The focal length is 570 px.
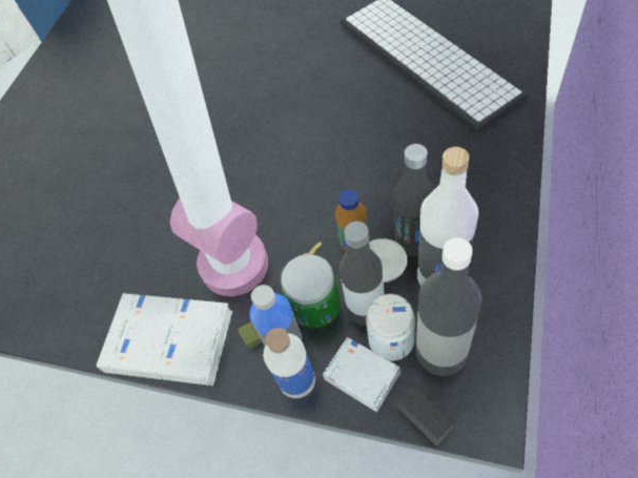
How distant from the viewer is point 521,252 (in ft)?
3.068

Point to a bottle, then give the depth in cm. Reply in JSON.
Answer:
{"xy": [288, 362], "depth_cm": 75.0}

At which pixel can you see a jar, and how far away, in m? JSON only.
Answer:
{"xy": [311, 290], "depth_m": 0.834}

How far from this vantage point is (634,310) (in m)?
0.910

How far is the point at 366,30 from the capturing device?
1.245 m

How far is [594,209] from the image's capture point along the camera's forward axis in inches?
50.32

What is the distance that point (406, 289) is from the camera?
0.926 m

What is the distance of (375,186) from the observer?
104.2cm

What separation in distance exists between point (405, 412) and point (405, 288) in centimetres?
20.4

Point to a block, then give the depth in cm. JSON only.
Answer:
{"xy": [249, 335], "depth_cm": 89.8}

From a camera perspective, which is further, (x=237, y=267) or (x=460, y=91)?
(x=460, y=91)

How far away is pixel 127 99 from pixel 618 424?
1126 millimetres

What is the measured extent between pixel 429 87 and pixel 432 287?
586 mm

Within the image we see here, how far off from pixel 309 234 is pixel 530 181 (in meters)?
0.400

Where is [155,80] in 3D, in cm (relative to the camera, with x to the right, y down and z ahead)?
(-17.8, -17.3, 62.4)

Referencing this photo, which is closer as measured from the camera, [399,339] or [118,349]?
[399,339]

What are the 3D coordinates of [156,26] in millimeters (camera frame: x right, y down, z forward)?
(-164, -214, 576)

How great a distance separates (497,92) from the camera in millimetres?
1103

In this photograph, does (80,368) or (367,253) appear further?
(80,368)

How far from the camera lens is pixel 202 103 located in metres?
0.686
